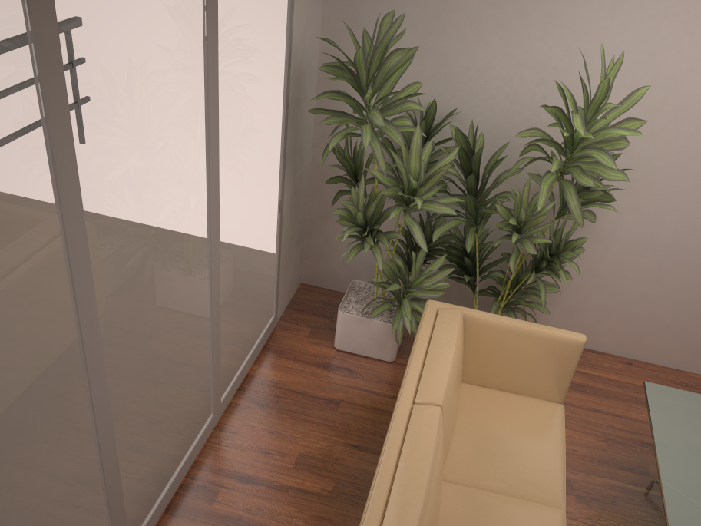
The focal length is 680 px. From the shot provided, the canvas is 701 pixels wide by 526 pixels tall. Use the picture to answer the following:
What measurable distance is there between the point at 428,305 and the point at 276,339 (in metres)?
1.32

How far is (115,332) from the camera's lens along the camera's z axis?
7.90 feet

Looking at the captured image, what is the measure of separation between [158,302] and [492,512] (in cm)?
171

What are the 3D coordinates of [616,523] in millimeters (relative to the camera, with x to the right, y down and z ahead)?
(1410, 1376, 3469)

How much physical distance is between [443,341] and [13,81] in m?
2.21

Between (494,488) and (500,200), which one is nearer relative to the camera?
(494,488)

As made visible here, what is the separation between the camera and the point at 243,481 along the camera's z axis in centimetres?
345

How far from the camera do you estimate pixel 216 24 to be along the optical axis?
2.74 m

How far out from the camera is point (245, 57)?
3119 mm

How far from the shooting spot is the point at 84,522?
244cm

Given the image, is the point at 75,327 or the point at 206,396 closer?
the point at 75,327

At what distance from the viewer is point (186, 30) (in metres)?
2.51

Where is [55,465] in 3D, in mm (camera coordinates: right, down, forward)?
(-969, 664, 2169)

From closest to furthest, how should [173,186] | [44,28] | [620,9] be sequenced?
[44,28] < [173,186] < [620,9]

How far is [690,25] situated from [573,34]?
0.59 meters

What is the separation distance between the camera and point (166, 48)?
7.86 feet

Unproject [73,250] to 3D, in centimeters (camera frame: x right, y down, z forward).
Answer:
(-83, -4, 204)

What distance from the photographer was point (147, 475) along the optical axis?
9.63ft

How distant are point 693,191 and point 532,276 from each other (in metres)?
1.17

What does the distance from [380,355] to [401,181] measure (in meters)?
1.13

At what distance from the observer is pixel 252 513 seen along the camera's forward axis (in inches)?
129

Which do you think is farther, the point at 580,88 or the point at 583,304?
the point at 583,304

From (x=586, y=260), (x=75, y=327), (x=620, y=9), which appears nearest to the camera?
(x=75, y=327)
